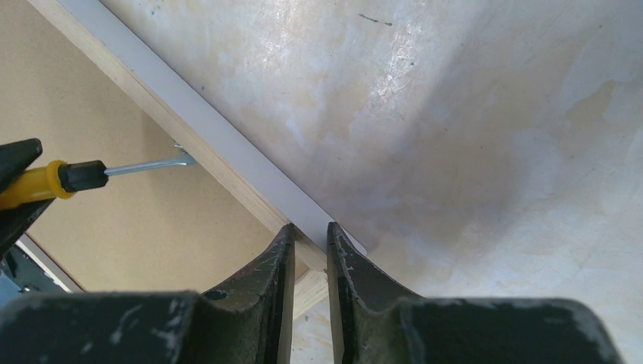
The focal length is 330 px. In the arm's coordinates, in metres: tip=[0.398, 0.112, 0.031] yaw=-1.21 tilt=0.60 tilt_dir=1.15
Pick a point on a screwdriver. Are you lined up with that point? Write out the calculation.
Screwdriver: at (54, 181)
Going straight down, the gripper lands at: (316, 225)
Offset right in the picture ≈ -0.109 m
Offset up in the picture ≈ 0.019 m
Picture right, in the arm's axes = (cos(yaw), sin(yaw)) = (cos(-1.21), sin(-1.21)) = (0.353, -0.936)
Picture up, in the arm's axes = (-sin(yaw), cos(yaw)) = (0.936, 0.353)
Move = offset right × picture right + offset up × picture up = -0.109 × (0.353, -0.936) + 0.019 × (0.936, 0.353) = (-0.021, 0.109) m
Target = tip + move = (0.398, 0.112) + (-0.021, 0.109) = (0.377, 0.221) m
Distance to move = √((-0.021)² + 0.109²) = 0.111 m
Lined up (within 0.02 m)? 0.111 ≥ 0.02, so no
